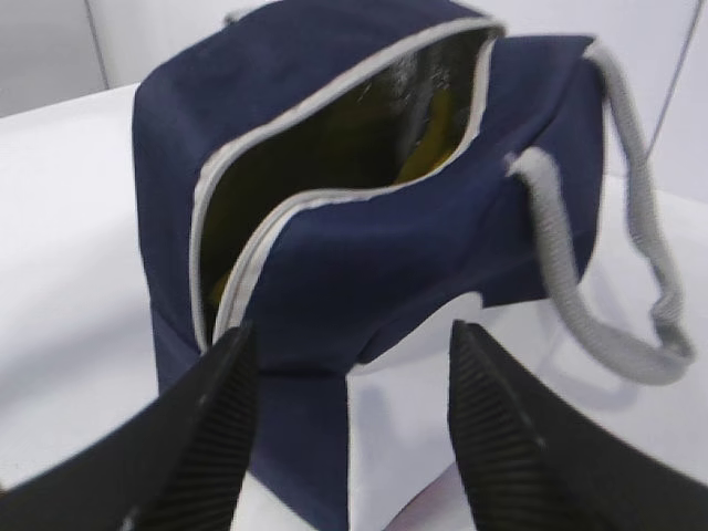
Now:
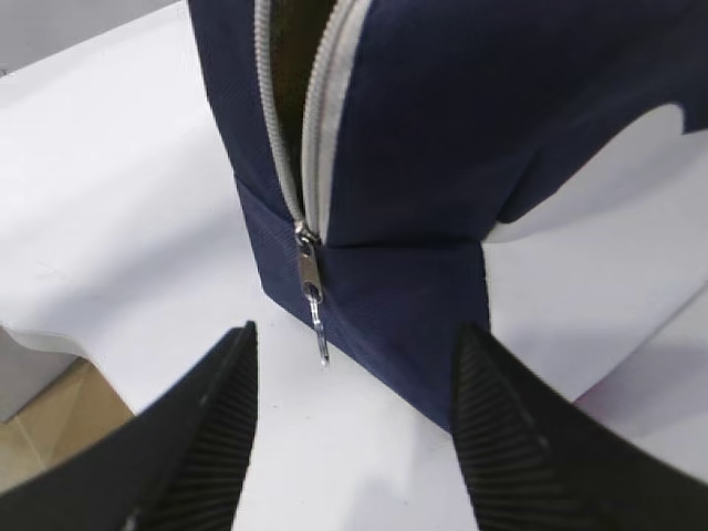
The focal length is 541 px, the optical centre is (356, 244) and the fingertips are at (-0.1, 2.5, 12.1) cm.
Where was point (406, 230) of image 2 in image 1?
[290, 365]
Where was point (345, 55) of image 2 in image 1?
[257, 265]
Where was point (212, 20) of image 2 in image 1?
[156, 202]
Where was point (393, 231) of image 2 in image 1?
[280, 366]
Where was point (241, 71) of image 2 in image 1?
[174, 243]
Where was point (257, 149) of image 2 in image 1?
[177, 297]
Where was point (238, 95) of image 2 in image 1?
[167, 255]
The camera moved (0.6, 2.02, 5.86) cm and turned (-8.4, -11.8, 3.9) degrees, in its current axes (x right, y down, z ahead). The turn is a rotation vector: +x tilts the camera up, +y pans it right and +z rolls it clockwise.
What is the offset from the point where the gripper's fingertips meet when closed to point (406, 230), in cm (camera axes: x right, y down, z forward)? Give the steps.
Same point in image 1: (290, 365)
Lens distortion: small
Corrected for the turn = (290, 365) rotated by (8.4, 11.8, -3.9) degrees = (408, 284)
Disparity in y = 284 - 230 = 54 px
Pixels from centre = 284 - 244 = 40 px
Depth = (focal length * move down - pixels from centre * move ahead) / disparity = (541 * 2.02 - 40 * 5.86) / 54 = (1092.82 - 234.4) / 54 = 858.42 / 54 = 15.9 cm
Right of the camera = (x - centre x) * depth / focal length = (406 - 356) * 15.9 / 541 = 1.5 cm
Down from the camera = (y - centre y) * depth / focal length = (230 - 244) * 15.9 / 541 = -0.4 cm
From the fingertips = (right, down, depth) - fingertips = (1.5, -0.4, 15.9) - (-0.1, 2.5, 12.1) = (1.6, -2.9, 3.8) cm
Between the fingers? no
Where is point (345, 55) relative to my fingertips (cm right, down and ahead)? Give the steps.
Same point in image 1: (257, 265)
Lens distortion: small
Corrected for the turn = (257, 265) rotated by (8.4, 11.8, -3.9) degrees = (368, 188)
Disparity in y = 188 - 55 = 133 px
Pixels from centre = 188 - 244 = -56 px
Depth = (focal length * move down - pixels from centre * move ahead) / disparity = (541 * 2.02 - (-56) * 5.86) / 133 = (1092.82 - (-328.16)) / 133 = 1420.98 / 133 = 10.7 cm
Right of the camera = (x - centre x) * depth / focal length = (345 - 356) * 10.7 / 541 = -0.2 cm
Down from the camera = (y - centre y) * depth / focal length = (55 - 244) * 10.7 / 541 = -3.7 cm
From the fingertips = (right, down, depth) - fingertips = (-0.2, -3.7, 10.7) - (-0.1, 2.5, 12.1) = (-0.1, -6.2, -1.4) cm
Between the fingers? no
